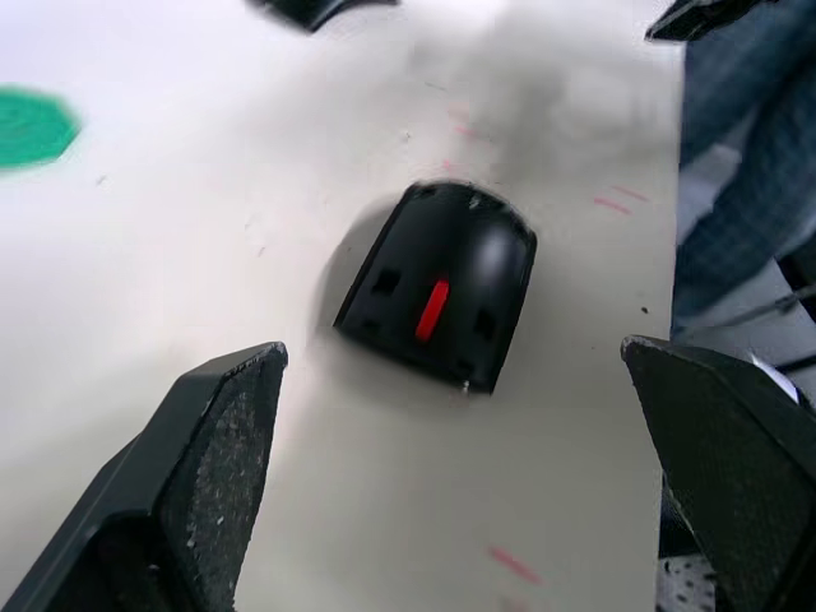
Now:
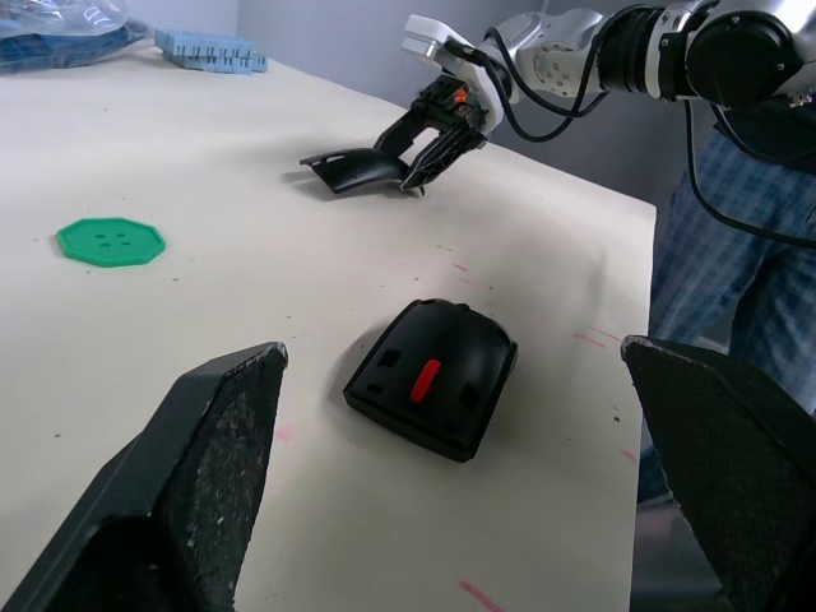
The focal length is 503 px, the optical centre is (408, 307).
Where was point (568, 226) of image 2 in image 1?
[582, 40]
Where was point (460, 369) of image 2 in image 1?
[473, 289]
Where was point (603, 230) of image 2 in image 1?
[624, 42]
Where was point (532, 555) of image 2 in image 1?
[559, 502]
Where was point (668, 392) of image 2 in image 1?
on the gripper
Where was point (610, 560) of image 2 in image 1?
[640, 494]
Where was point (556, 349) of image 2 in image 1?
[575, 224]
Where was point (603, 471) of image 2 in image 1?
[631, 382]
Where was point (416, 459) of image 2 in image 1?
[426, 399]
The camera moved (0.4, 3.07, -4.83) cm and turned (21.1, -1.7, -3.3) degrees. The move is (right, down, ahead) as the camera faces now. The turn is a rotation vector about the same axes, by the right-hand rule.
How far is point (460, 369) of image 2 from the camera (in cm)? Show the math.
Same point in image 1: (473, 289)
Lens distortion: small
Corrected for the turn = (473, 289) rotated by (-21.1, 1.7, 3.3) degrees = (488, 486)
Shift in y = 486 - 369 = 117 px
Pixels from centre = 486 - 307 = 179 px
Depth = (focal length * move down - pixels from centre * move ahead) / shift = (503 * 3.07 - 179 * (-4.83)) / 117 = (1544.21 - (-864.57)) / 117 = 2408.78 / 117 = 20.6 cm
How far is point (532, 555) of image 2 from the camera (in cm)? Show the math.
Same point in image 1: (559, 502)
Lens distortion: small
Corrected for the turn = (559, 502) rotated by (-21.1, 1.7, 3.3) degrees = (597, 781)
Shift in y = 781 - 555 = 226 px
Pixels from centre = 781 - 307 = 474 px
Depth = (focal length * move down - pixels from centre * move ahead) / shift = (503 * 3.07 - 474 * (-4.83)) / 226 = (1544.21 - (-2289.42)) / 226 = 3833.63 / 226 = 17.0 cm
